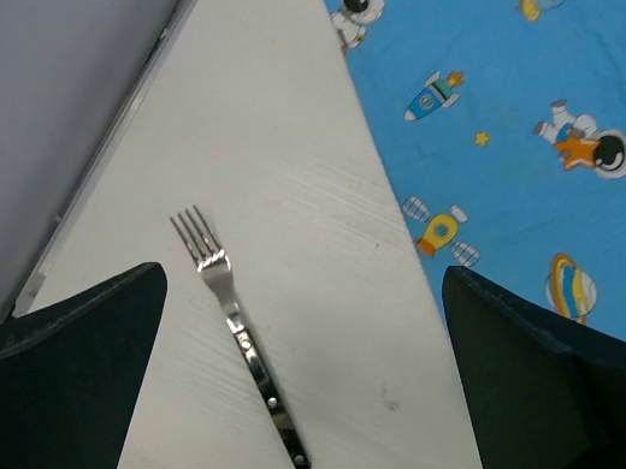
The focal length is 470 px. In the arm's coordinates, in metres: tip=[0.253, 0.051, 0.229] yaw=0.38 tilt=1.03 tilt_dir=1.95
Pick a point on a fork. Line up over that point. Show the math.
Fork: pixel (243, 339)
Spot straight below the gripper: (314, 285)
Error right in the image ≈ -0.053 m
Error up in the image ≈ -0.041 m
Image right, in the arm's axes = (cos(yaw), sin(yaw)) = (cos(0.38), sin(0.38)) = (0.929, 0.371)
Image up, in the arm's axes = (-sin(yaw), cos(yaw)) = (-0.371, 0.929)
Move = error right * image right + error up * image up = -0.053 * (0.929, 0.371) + (-0.041) * (-0.371, 0.929) = (-0.034, -0.058) m
Goal = tip + move = (0.253, 0.051) + (-0.034, -0.058) = (0.219, -0.007) m
Length of the move = sqrt((-0.034)^2 + (-0.058)^2) = 0.067 m
Lined up already (within 0.02 m)? 0.067 >= 0.02, so no
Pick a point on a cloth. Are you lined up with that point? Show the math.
Cloth: pixel (543, 105)
Spot straight below the gripper: (314, 285)
Error right in the image ≈ 0.179 m
Error up in the image ≈ 0.141 m
Image right, in the arm's axes = (cos(yaw), sin(yaw)) = (cos(0.38), sin(0.38)) = (0.929, 0.371)
Image up, in the arm's axes = (-sin(yaw), cos(yaw)) = (-0.371, 0.929)
Move = error right * image right + error up * image up = 0.179 * (0.929, 0.371) + 0.141 * (-0.371, 0.929) = (0.114, 0.197) m
Goal = tip + move = (0.253, 0.051) + (0.114, 0.197) = (0.367, 0.248) m
Length of the move = sqrt(0.114^2 + 0.197^2) = 0.228 m
Lined up (within 0.02 m)? 0.228 >= 0.02, so no
